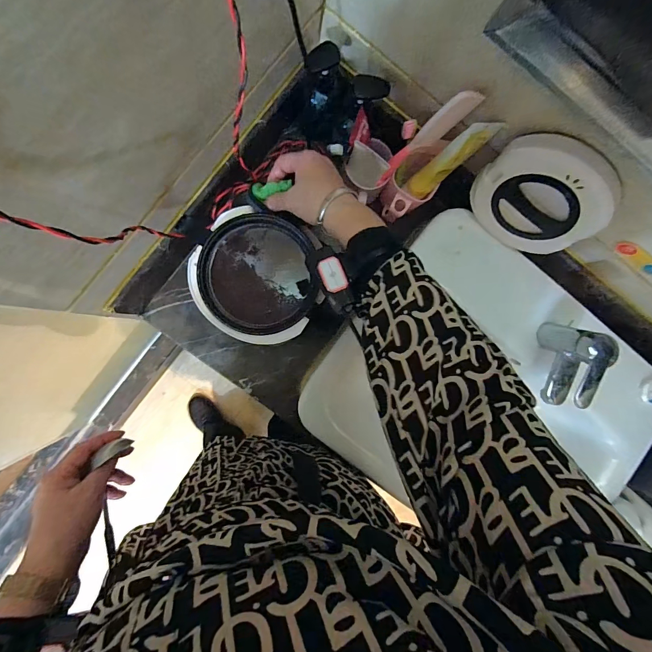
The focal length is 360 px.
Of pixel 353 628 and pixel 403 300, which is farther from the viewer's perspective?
pixel 403 300

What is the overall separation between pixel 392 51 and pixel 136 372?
1.086m

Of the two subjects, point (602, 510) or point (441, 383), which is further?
point (441, 383)

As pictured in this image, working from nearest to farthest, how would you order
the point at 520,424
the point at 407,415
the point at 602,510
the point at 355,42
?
the point at 602,510 → the point at 520,424 → the point at 407,415 → the point at 355,42

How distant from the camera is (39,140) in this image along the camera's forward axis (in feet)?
0.856

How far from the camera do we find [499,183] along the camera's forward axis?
494mm

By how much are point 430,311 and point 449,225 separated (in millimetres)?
308

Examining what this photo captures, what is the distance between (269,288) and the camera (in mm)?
472

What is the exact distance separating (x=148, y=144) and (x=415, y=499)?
41.6cm

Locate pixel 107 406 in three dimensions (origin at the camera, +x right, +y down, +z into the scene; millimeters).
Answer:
(-690, 254, 1131)

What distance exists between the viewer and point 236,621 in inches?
7.18

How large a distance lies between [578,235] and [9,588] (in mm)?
737

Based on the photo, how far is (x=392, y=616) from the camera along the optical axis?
170 millimetres

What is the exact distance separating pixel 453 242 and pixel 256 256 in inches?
12.43

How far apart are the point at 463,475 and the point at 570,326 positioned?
45.3cm

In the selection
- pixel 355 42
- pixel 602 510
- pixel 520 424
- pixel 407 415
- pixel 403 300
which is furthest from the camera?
pixel 355 42

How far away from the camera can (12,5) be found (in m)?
0.197

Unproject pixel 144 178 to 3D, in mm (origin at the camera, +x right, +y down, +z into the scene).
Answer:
(-204, -165, 402)

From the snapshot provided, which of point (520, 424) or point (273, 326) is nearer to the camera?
point (520, 424)

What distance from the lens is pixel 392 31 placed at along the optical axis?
46.8cm

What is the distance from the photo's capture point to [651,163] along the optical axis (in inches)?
14.61

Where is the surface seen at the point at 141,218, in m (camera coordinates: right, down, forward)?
(-0.229, -0.133, 0.443)

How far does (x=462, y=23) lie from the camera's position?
399mm
